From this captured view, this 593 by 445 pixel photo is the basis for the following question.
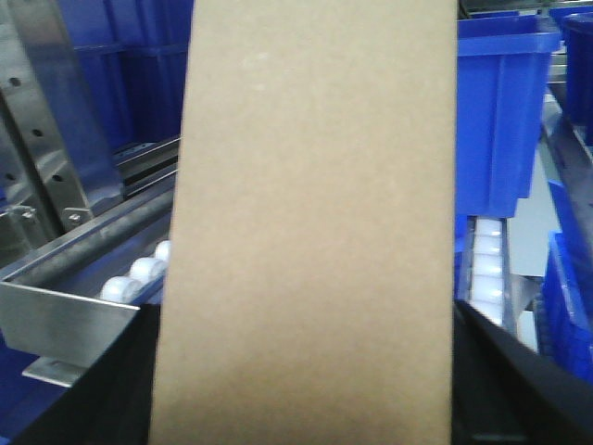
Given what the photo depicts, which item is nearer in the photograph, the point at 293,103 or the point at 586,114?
the point at 293,103

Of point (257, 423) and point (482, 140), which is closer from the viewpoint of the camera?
point (257, 423)

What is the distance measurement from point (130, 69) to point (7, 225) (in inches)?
14.55

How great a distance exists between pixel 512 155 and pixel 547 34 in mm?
103

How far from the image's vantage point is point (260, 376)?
81mm

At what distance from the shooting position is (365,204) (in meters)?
0.085

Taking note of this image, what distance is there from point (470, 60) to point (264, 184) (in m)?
0.359

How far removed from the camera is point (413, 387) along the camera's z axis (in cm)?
8.0

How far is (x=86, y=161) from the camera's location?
486mm

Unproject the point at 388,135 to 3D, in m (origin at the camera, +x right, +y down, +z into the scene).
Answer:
(0.018, -0.014, 0.086)

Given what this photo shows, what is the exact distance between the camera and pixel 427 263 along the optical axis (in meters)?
0.084

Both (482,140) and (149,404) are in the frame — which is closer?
(149,404)

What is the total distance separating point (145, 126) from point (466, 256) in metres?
0.626

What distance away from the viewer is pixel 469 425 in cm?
7.3

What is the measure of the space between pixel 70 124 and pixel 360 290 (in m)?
0.463

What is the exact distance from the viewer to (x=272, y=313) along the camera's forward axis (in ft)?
0.273

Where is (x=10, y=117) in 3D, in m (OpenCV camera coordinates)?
(-0.285, -0.092, 0.460)

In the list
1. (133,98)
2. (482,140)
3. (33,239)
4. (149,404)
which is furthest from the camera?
(133,98)

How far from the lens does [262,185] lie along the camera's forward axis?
0.086 meters

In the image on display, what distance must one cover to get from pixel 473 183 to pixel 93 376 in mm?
415

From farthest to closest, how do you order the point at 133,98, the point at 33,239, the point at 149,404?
the point at 133,98 > the point at 33,239 > the point at 149,404

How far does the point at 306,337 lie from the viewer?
82 mm

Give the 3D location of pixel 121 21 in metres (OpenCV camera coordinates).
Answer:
(-0.289, -0.312, 0.763)
